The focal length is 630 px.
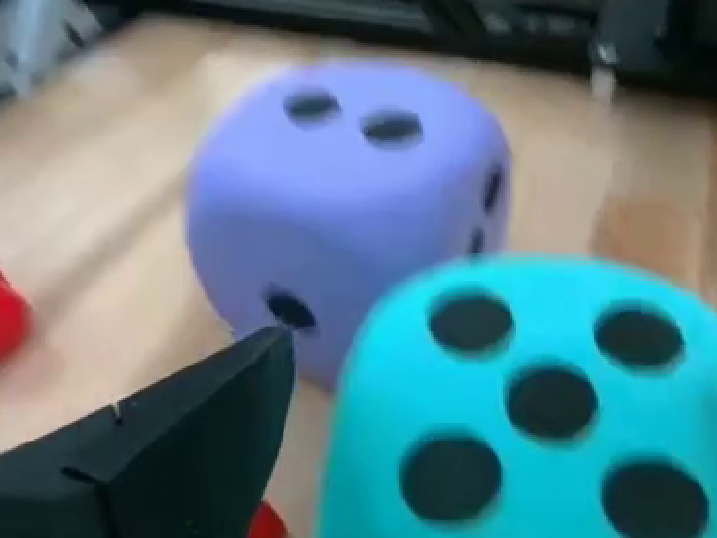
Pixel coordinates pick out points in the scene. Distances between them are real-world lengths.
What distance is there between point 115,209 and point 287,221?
15.3cm

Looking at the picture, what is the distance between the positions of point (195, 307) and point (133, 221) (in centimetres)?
6.4

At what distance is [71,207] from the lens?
301 millimetres

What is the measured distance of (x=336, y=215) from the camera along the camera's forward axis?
0.550 ft

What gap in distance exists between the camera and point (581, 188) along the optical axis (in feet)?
0.904

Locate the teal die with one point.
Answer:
(542, 441)

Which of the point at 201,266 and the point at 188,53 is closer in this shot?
the point at 201,266

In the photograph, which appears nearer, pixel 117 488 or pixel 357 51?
pixel 117 488

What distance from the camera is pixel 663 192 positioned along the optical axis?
26.8cm

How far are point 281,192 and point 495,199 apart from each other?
0.220ft

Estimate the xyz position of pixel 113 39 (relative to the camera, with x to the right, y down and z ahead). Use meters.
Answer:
(-0.154, -0.147, 0.425)

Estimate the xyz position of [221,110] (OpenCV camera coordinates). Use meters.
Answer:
(-0.072, -0.086, 0.351)

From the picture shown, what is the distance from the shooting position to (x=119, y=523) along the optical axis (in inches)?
2.61

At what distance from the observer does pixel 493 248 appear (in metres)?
0.211

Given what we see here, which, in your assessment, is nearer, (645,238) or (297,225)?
(297,225)

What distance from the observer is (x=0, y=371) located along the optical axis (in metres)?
0.237

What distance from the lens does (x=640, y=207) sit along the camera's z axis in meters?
0.262

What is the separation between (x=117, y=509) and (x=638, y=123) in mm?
309
